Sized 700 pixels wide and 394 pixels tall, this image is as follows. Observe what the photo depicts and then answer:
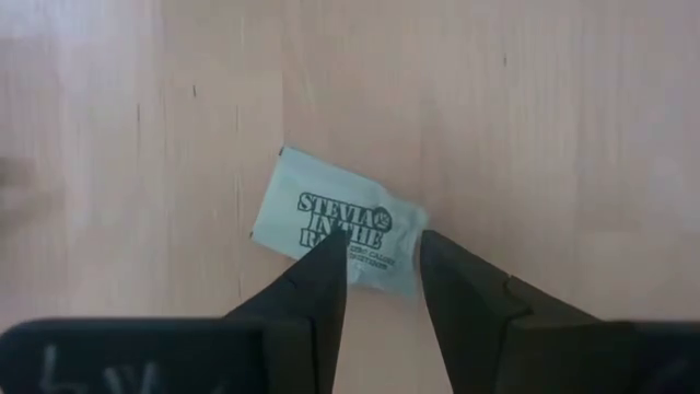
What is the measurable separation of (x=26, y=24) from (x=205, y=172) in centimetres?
9.9

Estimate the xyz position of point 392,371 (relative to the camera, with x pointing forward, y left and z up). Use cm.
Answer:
(11.8, -1.4, -5.9)

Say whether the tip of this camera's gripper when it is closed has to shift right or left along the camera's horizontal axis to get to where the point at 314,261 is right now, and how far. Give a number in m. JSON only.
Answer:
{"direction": "left", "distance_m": 0.019}

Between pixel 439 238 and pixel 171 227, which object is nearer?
pixel 439 238

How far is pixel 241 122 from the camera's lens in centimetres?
12.5

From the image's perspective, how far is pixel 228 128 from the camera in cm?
12.6

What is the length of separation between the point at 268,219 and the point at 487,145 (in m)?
0.08

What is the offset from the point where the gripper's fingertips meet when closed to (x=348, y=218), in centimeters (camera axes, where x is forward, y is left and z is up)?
(0.8, 1.1, 1.1)

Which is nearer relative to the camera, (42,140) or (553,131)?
(553,131)

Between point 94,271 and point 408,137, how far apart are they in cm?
13.3

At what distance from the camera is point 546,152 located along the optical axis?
0.11m

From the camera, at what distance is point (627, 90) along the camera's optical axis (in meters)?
0.10

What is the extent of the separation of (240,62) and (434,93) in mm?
68

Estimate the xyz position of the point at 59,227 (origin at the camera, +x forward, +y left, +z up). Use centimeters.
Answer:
(14.3, 11.8, -1.2)

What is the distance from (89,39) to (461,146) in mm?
146

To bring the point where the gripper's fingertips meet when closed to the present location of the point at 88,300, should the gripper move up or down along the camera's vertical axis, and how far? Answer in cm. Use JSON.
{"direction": "down", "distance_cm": 2.3}

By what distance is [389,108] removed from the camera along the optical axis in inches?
4.52

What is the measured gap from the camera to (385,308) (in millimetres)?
118

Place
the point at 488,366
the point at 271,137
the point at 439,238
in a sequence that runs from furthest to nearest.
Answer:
1. the point at 271,137
2. the point at 439,238
3. the point at 488,366

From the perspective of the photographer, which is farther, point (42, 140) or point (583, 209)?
point (42, 140)

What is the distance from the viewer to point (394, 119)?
0.376 feet

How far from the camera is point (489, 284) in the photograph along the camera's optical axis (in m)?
0.07

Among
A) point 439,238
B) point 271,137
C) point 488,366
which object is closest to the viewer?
point 488,366

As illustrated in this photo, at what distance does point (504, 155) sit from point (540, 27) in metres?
0.04

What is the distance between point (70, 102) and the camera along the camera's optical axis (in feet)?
0.46

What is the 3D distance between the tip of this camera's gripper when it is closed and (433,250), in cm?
1.7

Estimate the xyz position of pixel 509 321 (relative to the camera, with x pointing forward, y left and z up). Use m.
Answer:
(0.061, -0.028, -0.021)
